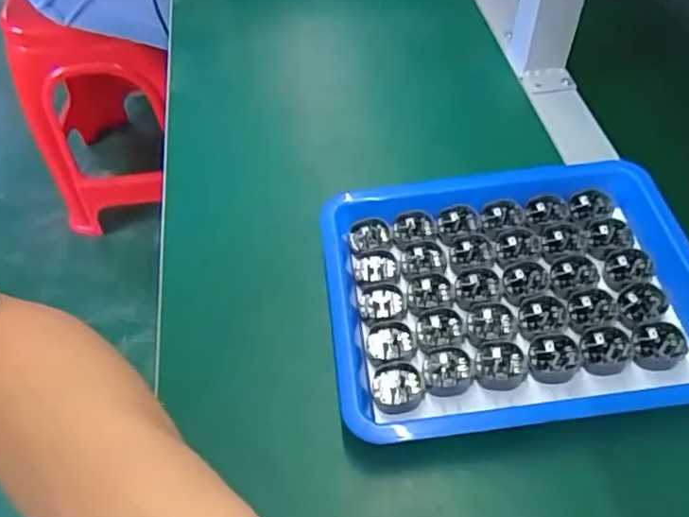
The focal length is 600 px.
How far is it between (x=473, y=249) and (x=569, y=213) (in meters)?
0.070

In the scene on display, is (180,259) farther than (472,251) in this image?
Yes

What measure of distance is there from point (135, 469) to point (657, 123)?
1.924 metres

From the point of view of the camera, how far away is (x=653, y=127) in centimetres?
180.2

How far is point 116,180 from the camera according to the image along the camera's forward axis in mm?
1370

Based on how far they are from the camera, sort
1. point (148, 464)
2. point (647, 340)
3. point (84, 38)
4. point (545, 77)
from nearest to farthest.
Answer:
1. point (148, 464)
2. point (647, 340)
3. point (545, 77)
4. point (84, 38)

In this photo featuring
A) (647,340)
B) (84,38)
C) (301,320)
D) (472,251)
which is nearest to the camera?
(647,340)

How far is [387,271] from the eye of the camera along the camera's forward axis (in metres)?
0.375

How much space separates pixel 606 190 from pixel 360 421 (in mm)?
231

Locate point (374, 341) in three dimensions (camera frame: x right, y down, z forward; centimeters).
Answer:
(1.9, 4.8, 34.9)

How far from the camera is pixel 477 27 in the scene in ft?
1.769

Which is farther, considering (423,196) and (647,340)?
(423,196)

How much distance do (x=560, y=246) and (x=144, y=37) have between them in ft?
2.926

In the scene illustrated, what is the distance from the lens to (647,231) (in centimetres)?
38.5

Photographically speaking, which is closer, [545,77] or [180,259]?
[545,77]

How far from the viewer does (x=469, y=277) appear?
365 millimetres

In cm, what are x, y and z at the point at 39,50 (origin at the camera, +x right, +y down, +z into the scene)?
(-58.9, -40.3, 119.1)

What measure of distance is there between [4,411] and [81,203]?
48.34 inches

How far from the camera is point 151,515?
219mm

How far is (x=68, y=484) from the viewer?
23.9 centimetres

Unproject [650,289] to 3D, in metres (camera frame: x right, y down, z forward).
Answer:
(0.180, 0.018, 0.347)

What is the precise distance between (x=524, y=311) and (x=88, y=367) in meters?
0.237

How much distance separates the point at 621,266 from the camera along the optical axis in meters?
0.366
